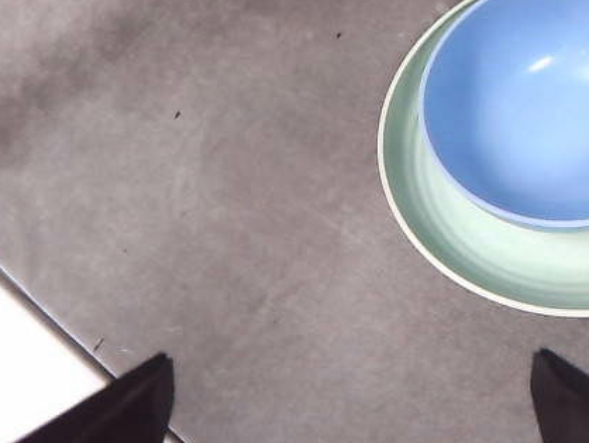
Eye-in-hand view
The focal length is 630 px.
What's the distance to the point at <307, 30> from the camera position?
16.8 inches or so.
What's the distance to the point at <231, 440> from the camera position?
13.6 inches or so.
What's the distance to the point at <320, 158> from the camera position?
15.3 inches or so.
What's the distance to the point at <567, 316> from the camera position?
12.0 inches or so.
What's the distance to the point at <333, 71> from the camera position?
16.1 inches or so.
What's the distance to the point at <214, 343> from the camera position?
14.6 inches or so.
